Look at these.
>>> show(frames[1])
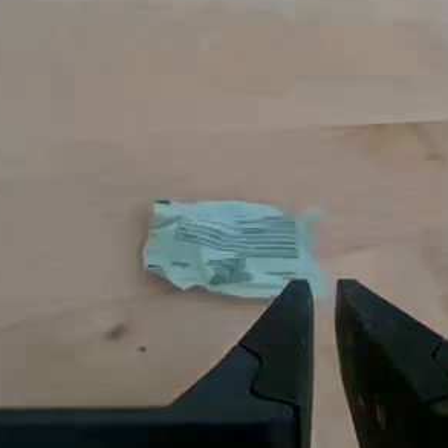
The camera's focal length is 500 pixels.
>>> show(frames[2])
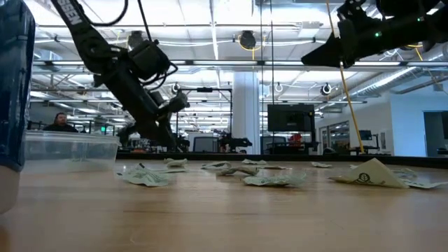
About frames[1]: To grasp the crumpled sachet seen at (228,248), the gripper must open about 1.1in.
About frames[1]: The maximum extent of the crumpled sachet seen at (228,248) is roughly 2.0in.
